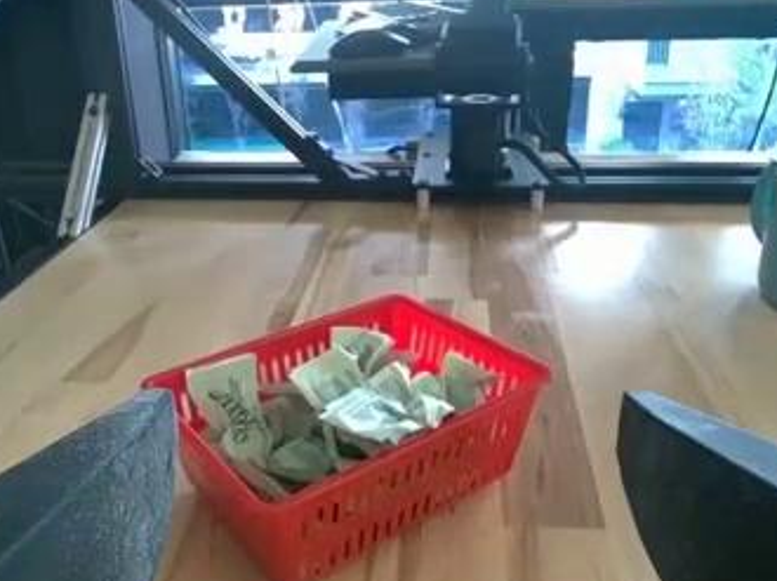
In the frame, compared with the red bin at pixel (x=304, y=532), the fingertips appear higher.
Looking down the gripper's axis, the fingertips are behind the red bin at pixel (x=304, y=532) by 14.4cm.
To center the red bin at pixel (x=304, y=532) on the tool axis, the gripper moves 2.2cm to the left and 13.3cm down.
